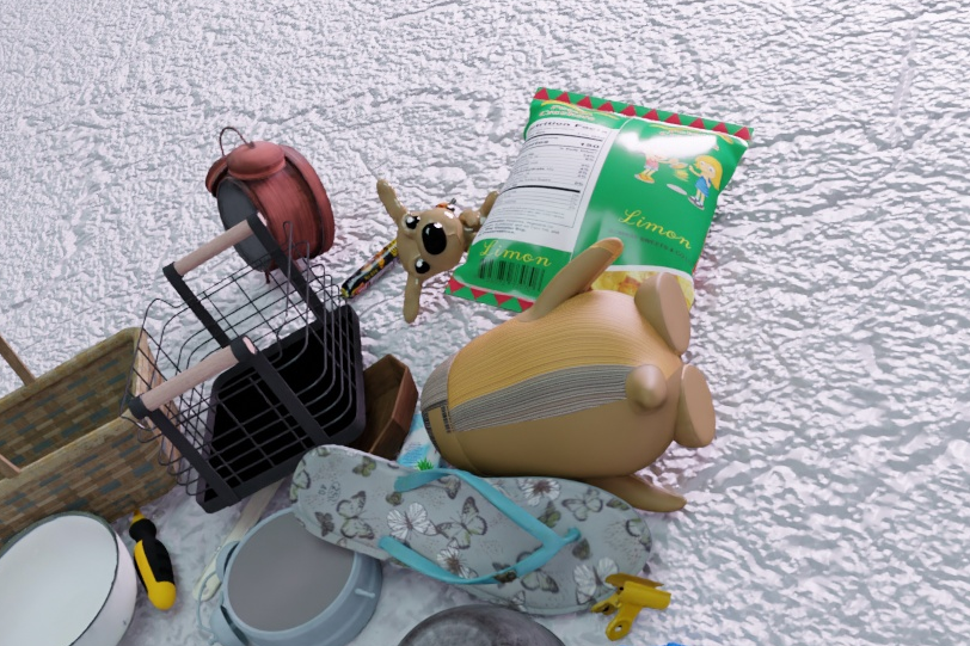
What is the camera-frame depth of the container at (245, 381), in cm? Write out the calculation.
Opposite edges: (163, 268), (291, 473)
Physical size across the view ≈ 20.7 cm
Size in pixels = √((291 − 163)² + (473 − 268)²) = 242 px
Focal length ≈ 1100 px
Distance = focal length × physical size / size in pixels = 1100 × 20.7 / 242 = 94.1 cm
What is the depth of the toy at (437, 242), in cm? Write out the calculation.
Opposite edges: (497, 191), (406, 322)
Physical size across the view ≈ 14.5 cm
Size in pixels = √((497 − 406)² + (322 − 191)²) = 160 px
Distance = focal length × physical size / size in pixels = 1100 × 14.5 / 160 = 99.7 cm
